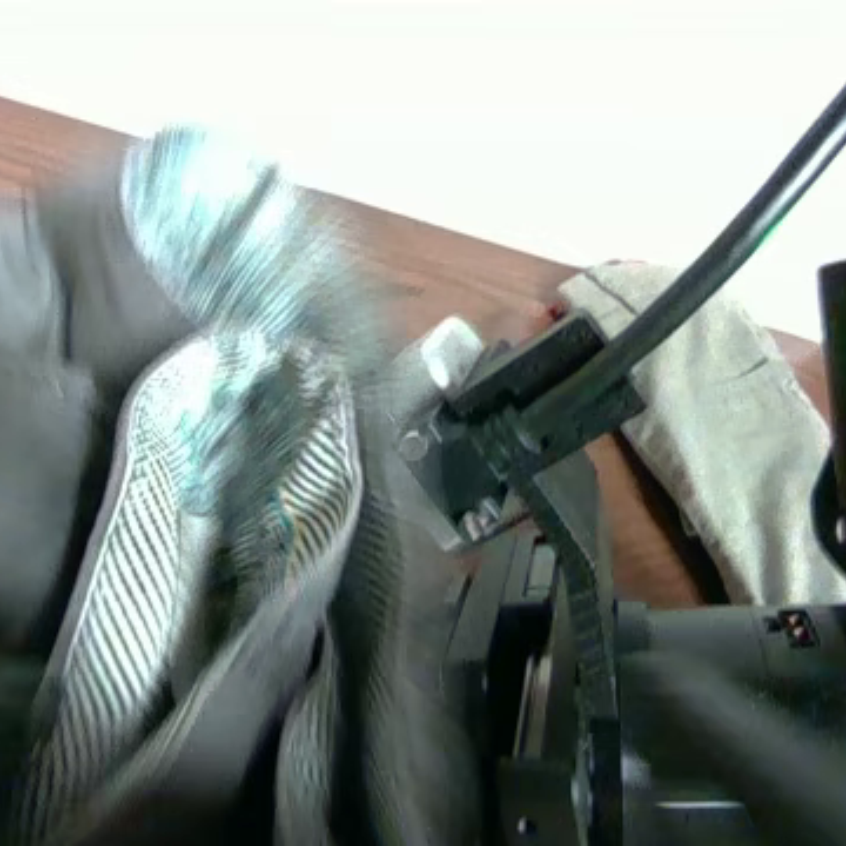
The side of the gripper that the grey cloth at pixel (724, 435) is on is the right.
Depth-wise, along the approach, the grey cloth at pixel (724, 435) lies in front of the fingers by 31.3 cm.
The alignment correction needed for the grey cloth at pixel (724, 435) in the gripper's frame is 21.8 cm to the right and 12.3 cm down.
